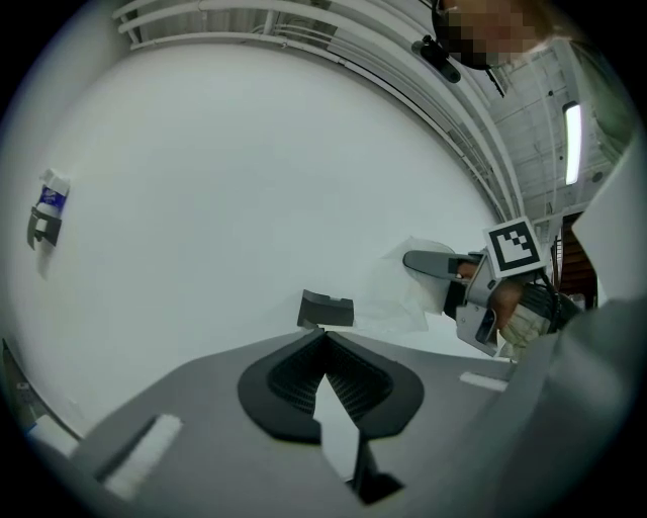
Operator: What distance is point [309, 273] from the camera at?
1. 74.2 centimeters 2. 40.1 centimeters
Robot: 2
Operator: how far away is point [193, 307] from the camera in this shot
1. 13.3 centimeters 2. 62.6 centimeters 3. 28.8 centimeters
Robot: 3
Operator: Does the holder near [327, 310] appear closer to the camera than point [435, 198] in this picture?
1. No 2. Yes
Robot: 2
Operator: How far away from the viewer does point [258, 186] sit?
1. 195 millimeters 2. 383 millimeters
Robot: 2
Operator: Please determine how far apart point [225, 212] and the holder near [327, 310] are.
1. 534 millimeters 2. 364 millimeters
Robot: 2
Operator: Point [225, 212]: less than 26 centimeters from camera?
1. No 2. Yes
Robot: 1
